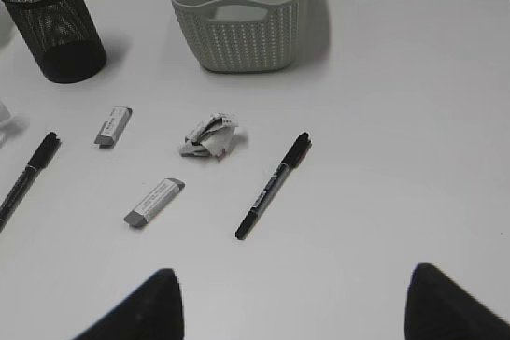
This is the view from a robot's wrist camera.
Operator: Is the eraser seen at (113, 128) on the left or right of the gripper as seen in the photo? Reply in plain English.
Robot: Relative to the end effector, the eraser seen at (113, 128) falls on the left.
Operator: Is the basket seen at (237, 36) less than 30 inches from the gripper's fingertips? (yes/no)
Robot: yes
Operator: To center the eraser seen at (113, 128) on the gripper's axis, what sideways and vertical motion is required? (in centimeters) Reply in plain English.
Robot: The alignment correction needed for the eraser seen at (113, 128) in the gripper frame is 18.5 centimeters to the left and 5.1 centimeters down.
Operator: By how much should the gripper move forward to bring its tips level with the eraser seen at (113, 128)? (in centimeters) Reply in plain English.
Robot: The approach-axis offset between the TCP and the eraser seen at (113, 128) is 37.9 centimeters.
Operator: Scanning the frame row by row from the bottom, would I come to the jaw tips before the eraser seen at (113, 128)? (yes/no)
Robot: Yes.
